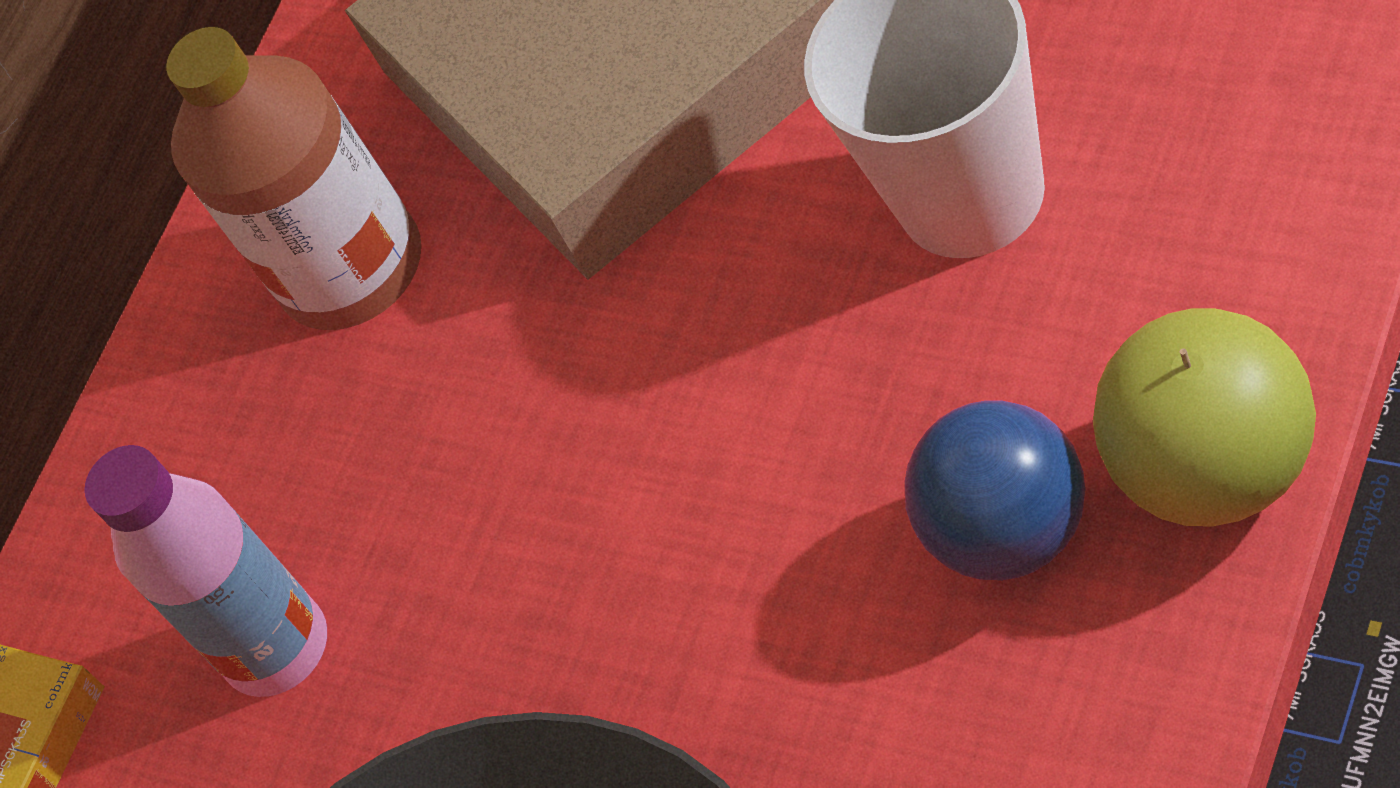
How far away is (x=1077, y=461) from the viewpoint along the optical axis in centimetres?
113.1

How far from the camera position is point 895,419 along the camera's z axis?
1211 mm

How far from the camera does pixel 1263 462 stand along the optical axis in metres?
1.094

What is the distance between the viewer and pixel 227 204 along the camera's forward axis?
1.241 meters

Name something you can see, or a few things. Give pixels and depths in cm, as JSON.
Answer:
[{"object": "bottle", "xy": [207, 573], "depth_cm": 115.4}, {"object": "ball", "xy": [994, 490], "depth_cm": 110.8}]

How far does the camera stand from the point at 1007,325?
121.8cm

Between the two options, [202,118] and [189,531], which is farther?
[202,118]

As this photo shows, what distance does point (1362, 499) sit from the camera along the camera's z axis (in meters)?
1.985

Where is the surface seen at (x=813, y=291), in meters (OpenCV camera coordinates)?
(0.047, -0.042, 1.255)

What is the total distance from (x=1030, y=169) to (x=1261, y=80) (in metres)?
0.110

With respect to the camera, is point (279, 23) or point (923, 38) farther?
point (279, 23)

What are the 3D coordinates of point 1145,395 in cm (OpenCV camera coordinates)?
(16.2, 0.1, 109.9)

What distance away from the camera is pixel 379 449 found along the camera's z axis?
1279 millimetres

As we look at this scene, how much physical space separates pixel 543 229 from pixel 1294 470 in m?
0.356

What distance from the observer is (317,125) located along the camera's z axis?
1.235 m

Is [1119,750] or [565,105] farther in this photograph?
[565,105]

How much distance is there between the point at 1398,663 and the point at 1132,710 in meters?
0.853

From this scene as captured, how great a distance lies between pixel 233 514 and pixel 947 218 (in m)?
0.305
